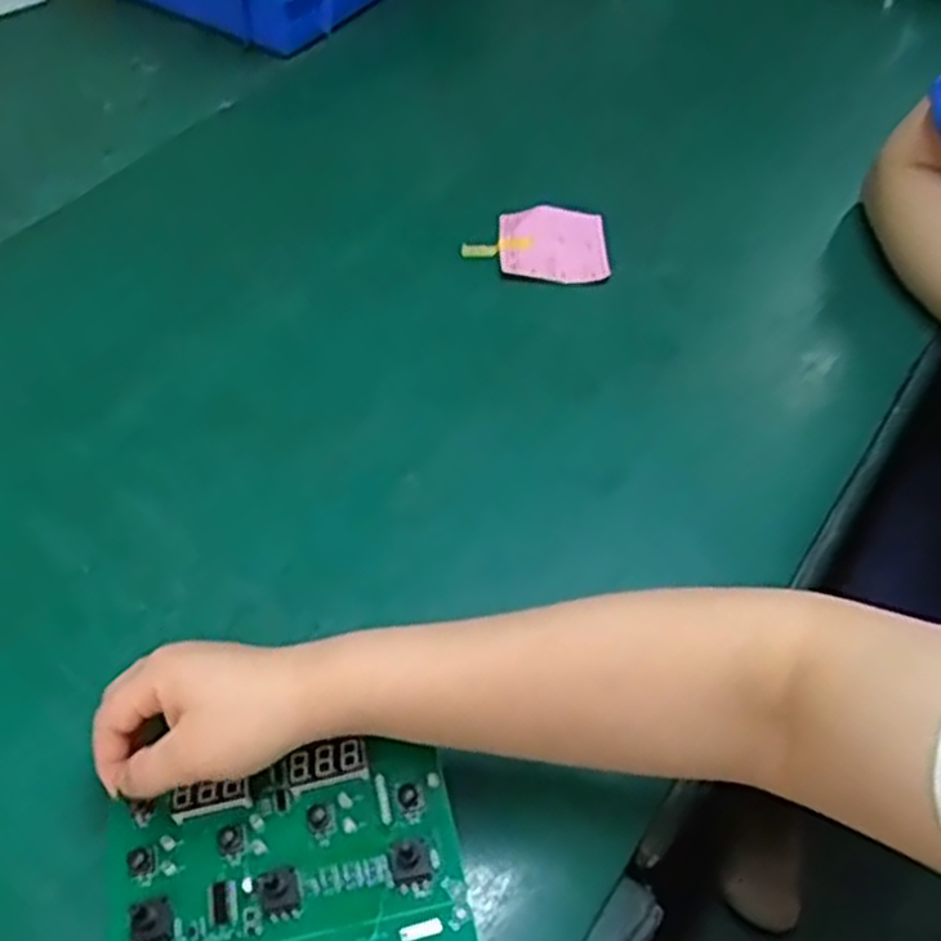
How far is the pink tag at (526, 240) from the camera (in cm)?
75.7
